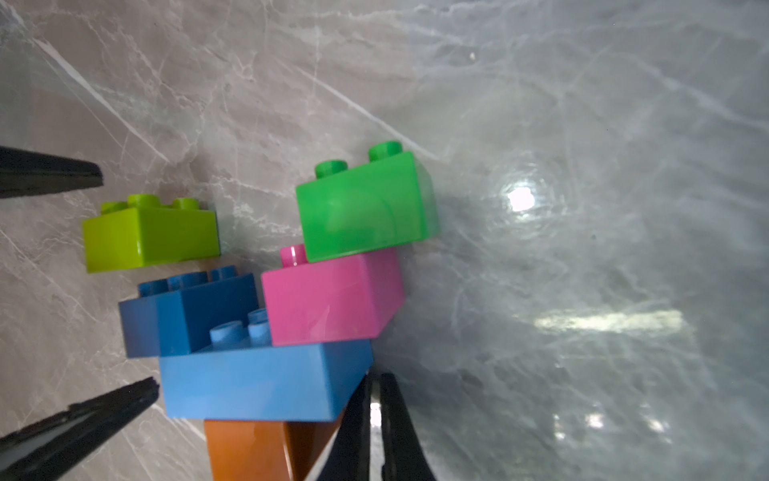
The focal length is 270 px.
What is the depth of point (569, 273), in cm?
7.9
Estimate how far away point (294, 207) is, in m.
0.108
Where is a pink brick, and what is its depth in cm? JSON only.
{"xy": [337, 299], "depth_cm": 6.8}
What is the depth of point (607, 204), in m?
0.075
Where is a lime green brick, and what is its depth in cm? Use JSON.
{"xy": [142, 233], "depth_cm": 9.5}
